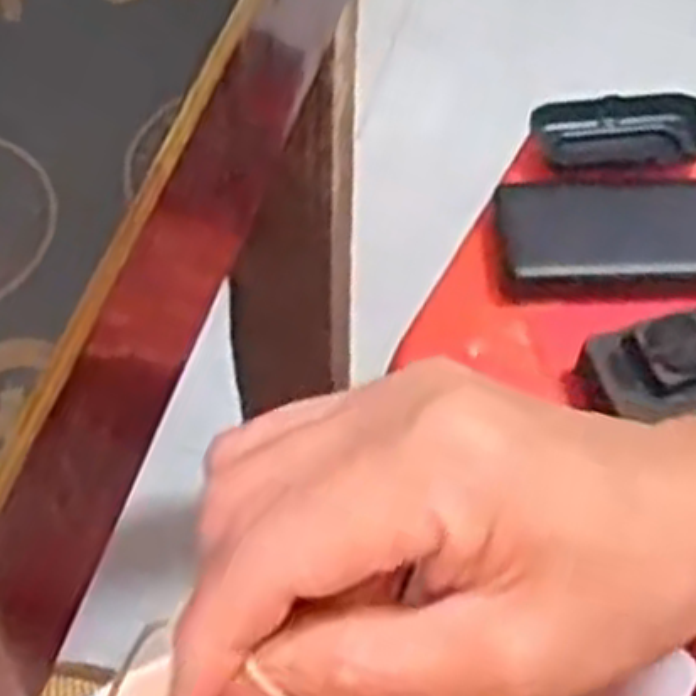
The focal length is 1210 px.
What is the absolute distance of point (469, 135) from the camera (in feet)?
5.605

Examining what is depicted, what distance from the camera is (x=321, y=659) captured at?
0.250m

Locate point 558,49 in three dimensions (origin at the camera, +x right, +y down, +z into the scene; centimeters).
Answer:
(29.7, -42.1, 168.6)

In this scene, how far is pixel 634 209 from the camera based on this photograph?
729 mm

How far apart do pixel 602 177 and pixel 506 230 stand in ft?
0.243

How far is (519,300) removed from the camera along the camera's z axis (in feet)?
2.339

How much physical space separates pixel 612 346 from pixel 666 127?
0.179 metres

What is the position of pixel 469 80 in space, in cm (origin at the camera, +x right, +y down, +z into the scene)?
(16.9, -37.4, 166.7)

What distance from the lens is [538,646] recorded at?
244mm

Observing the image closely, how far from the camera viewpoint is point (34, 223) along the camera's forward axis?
0.314 metres

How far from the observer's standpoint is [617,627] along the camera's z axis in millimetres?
252

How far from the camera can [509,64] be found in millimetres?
1676

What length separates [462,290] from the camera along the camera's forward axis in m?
0.725

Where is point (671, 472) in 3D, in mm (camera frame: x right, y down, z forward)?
(70, 27, 264)
